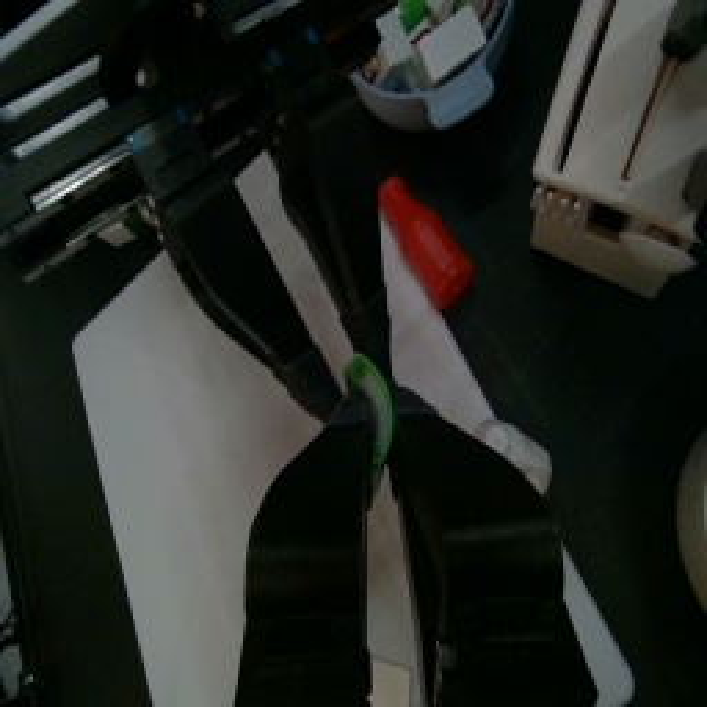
[INFO] camera depth of pixel (396,559): 24 cm.
